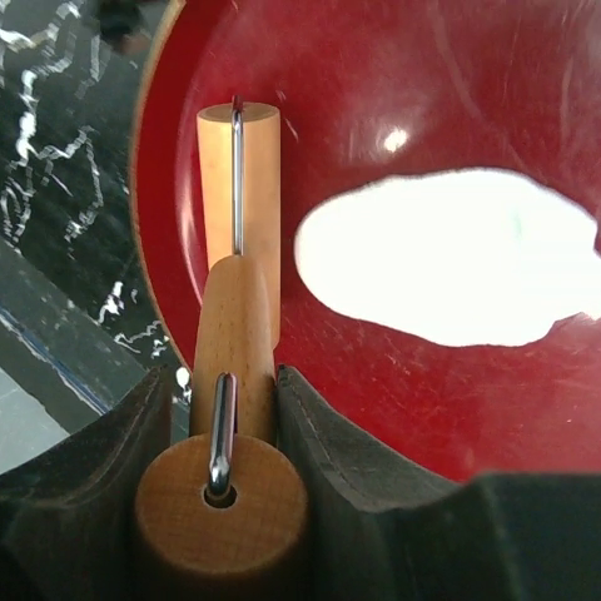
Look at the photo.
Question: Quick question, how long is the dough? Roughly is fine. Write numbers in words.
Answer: Five inches

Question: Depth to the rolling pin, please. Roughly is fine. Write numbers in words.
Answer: Eight inches

